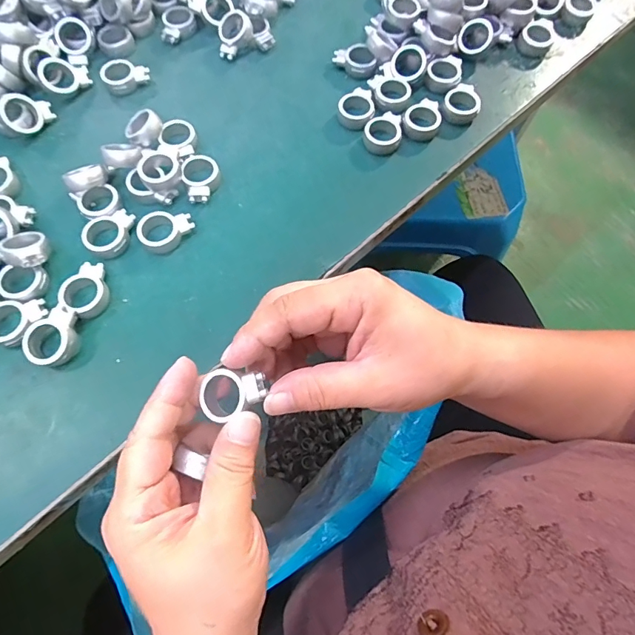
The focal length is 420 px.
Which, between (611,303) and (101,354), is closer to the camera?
(101,354)

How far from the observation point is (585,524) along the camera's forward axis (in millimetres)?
179

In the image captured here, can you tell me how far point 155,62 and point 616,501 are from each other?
1.331 ft

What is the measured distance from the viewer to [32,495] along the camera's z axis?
0.700ft

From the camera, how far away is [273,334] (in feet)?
0.629

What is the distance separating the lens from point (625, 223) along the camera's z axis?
1.126 meters

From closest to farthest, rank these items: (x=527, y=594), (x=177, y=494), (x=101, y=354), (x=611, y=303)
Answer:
(x=527, y=594)
(x=177, y=494)
(x=101, y=354)
(x=611, y=303)

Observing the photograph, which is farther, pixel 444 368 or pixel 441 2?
pixel 441 2

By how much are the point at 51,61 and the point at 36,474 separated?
0.281 metres

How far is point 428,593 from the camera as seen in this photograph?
18.6 centimetres

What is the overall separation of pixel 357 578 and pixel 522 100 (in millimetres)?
355

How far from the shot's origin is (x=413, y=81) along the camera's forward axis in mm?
312

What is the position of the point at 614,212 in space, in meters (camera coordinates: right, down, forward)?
(0.806, -0.286, 1.136)

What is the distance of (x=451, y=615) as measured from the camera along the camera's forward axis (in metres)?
0.174

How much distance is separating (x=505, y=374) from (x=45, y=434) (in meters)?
0.243

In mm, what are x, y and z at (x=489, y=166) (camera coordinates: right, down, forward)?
(246, -216, 599)

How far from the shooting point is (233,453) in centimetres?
19.0

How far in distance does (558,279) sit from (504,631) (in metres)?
1.084

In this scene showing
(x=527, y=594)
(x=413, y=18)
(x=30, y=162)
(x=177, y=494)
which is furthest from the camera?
(x=413, y=18)

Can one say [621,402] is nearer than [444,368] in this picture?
No

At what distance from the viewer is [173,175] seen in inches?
10.62

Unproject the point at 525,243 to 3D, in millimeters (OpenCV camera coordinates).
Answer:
(544, -195, 1097)
